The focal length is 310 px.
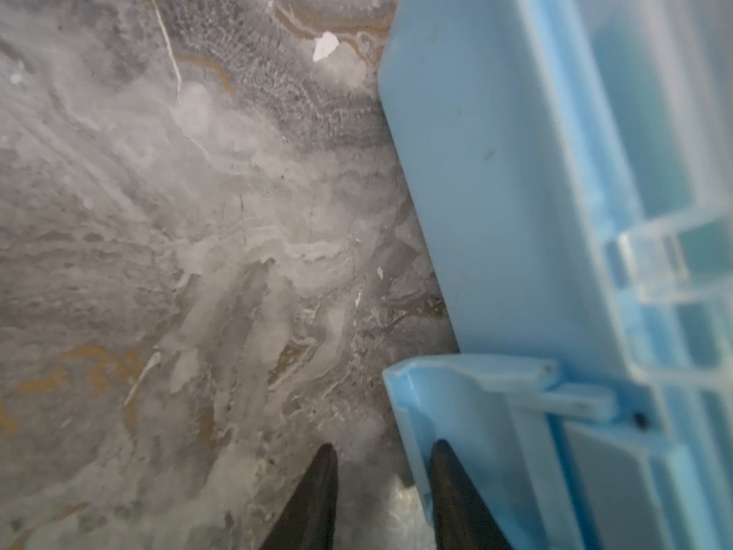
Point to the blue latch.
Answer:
(456,404)

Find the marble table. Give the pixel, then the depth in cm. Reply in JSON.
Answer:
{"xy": [142, 239], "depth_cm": 9.5}

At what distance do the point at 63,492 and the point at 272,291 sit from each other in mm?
71

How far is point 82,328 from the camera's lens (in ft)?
0.293

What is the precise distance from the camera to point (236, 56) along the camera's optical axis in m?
0.108

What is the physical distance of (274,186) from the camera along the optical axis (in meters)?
0.105

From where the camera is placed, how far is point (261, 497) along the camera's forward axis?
3.67 inches

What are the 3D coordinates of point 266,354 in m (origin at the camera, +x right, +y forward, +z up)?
(-0.031, 0.099, -0.024)

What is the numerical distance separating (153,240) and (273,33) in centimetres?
7.7

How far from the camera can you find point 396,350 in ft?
0.356

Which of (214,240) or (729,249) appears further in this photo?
(214,240)

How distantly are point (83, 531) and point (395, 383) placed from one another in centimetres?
9.0

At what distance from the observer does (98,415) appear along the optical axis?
0.287ft

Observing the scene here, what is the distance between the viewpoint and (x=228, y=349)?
0.317 feet

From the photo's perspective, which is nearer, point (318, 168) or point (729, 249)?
point (729, 249)

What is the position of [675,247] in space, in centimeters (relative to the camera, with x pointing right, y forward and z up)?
(4.5, 4.2, 0.4)

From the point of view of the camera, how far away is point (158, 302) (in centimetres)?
9.4

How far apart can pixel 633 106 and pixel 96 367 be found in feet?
0.433

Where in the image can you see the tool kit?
(499, 214)
